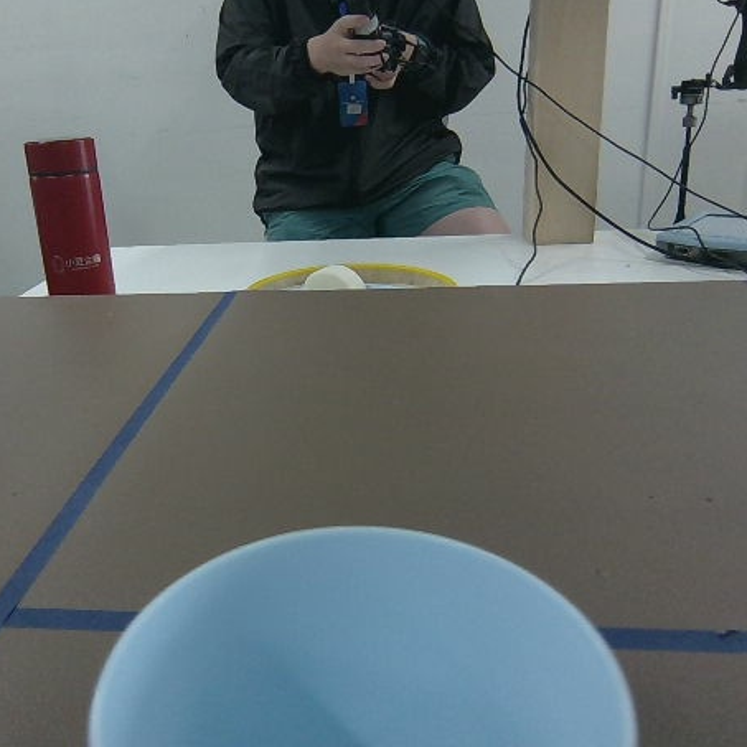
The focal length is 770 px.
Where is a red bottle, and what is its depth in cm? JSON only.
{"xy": [71, 216], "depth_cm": 71.3}
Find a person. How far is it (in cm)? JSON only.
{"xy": [352, 88], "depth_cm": 146.3}
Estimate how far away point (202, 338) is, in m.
0.528
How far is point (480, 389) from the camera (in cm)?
41.9
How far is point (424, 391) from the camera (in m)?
0.422
